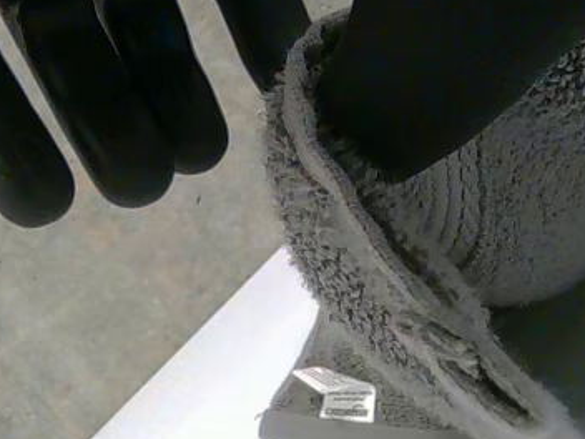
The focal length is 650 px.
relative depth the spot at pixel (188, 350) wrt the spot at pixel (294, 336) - 16 centimetres.
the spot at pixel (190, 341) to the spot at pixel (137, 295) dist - 8 centimetres.
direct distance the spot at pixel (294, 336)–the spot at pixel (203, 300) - 21 centimetres.
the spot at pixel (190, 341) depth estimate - 69 centimetres.
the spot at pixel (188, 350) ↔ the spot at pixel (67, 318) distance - 13 centimetres.
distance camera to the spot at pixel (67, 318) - 66 centimetres.
